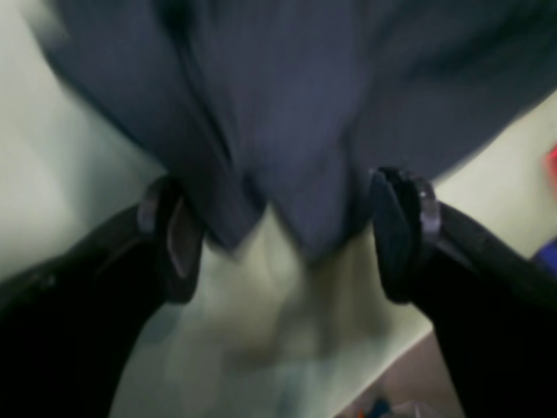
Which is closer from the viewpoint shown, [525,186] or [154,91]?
[154,91]

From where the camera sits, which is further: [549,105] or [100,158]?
[549,105]

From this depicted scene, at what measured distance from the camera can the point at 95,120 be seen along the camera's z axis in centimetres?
12.1

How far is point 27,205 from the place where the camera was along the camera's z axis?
121mm

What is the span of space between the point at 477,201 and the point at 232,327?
0.15 m

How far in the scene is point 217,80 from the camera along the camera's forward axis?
0.394ft

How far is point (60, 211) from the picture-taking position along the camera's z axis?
124 mm

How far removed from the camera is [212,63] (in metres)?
0.12

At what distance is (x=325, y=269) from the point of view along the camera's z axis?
0.15m

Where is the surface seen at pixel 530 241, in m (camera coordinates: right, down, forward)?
(0.151, 0.019, 0.180)

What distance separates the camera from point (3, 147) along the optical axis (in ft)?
0.39

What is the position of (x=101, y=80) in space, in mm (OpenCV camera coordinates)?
(-62, -45, 114)

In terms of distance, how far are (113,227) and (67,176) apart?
0.06 meters

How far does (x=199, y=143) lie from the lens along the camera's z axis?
0.12 metres

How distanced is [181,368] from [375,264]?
102mm

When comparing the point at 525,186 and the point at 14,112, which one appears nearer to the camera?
the point at 14,112

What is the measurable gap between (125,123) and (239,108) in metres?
0.04

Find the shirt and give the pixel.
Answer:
(286, 104)
